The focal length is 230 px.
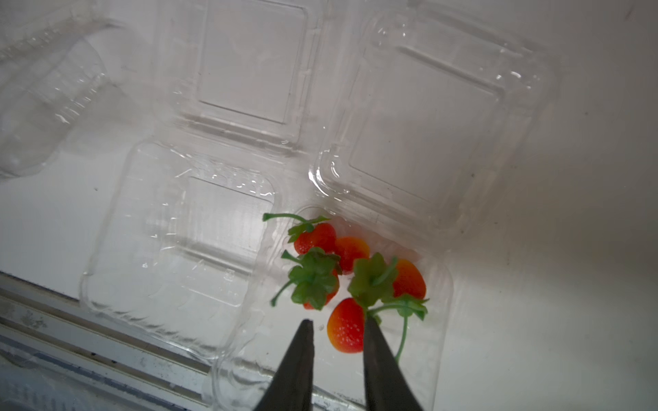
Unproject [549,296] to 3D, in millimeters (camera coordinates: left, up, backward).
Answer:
(-141, -57, -149)

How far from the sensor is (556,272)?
146 millimetres

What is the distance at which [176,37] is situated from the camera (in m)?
0.156

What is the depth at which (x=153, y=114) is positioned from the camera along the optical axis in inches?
6.54

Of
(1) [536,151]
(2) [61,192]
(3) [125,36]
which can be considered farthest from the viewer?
(2) [61,192]

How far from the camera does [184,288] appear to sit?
0.185 metres

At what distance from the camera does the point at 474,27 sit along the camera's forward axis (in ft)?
0.436

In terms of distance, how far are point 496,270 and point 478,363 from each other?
6.5 cm

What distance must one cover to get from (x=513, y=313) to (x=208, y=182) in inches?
8.94

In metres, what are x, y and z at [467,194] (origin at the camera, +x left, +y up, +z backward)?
(-0.087, 0.005, -0.146)

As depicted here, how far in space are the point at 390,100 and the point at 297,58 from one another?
0.212 ft

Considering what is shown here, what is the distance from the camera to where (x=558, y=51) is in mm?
129

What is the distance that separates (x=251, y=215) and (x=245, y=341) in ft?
0.317

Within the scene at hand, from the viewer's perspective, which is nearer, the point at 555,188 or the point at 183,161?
the point at 555,188

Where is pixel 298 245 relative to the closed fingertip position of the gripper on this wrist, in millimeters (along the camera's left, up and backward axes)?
(21, 25, -51)

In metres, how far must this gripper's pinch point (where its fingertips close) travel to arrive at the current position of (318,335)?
0.091

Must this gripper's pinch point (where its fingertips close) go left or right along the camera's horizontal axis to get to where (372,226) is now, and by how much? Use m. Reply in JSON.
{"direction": "right", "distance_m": 0.028}

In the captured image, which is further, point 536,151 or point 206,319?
point 206,319

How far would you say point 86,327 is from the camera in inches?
8.26

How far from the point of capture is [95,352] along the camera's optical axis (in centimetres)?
21.3

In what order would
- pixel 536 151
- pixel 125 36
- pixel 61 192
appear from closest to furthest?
pixel 536 151
pixel 125 36
pixel 61 192

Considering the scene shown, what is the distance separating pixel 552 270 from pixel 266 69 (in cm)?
22.0

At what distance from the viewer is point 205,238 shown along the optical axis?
175 mm

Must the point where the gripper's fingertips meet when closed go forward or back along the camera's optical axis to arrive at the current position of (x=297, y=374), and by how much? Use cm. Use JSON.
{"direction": "back", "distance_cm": 2.9}

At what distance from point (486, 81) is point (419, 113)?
0.133ft

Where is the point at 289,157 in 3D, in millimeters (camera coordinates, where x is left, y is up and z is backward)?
(28, 29, -158)
